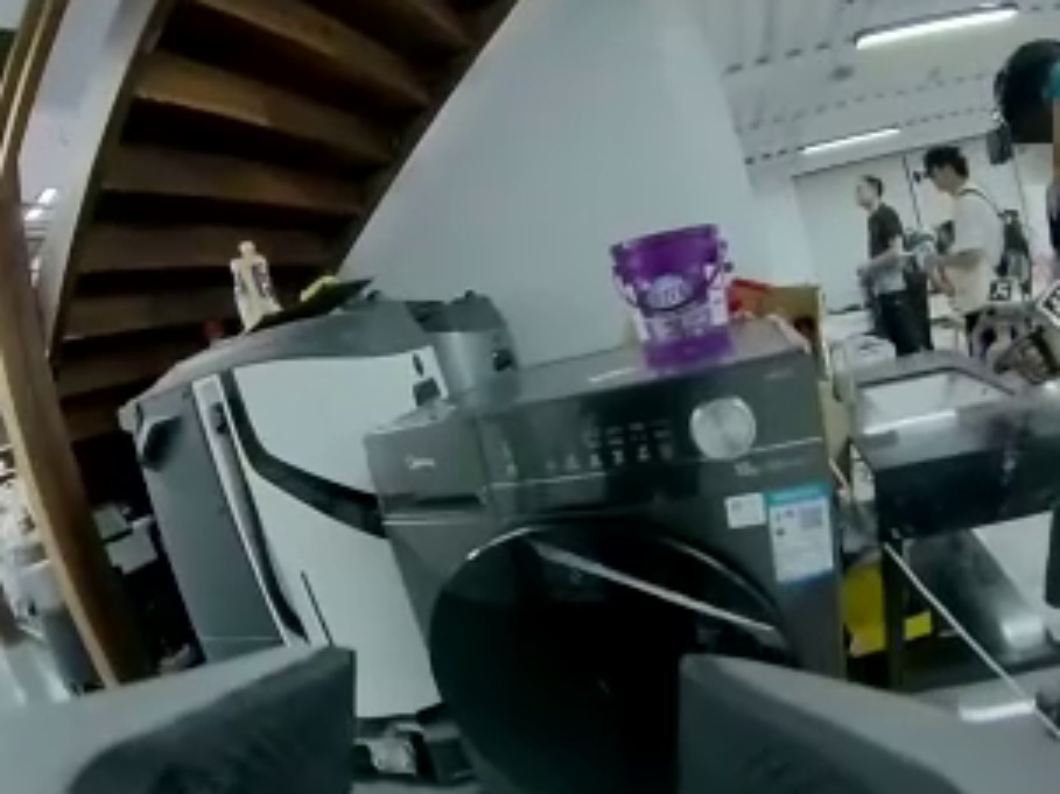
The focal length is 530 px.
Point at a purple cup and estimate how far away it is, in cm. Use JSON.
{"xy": [673, 281], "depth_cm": 69.4}
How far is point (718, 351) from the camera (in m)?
0.60
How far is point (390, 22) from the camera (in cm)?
155.3
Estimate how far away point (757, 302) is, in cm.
116.9
